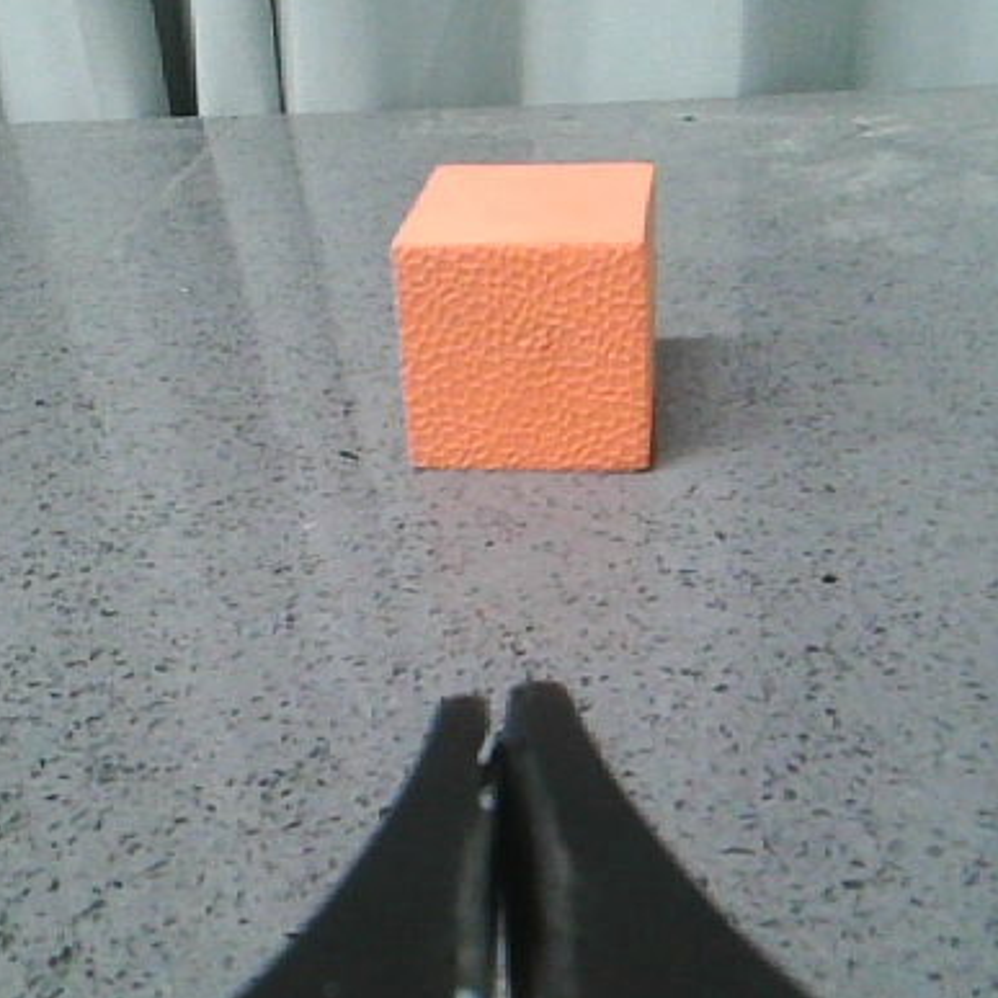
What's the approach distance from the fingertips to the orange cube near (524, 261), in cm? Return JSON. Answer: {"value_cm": 18.6}
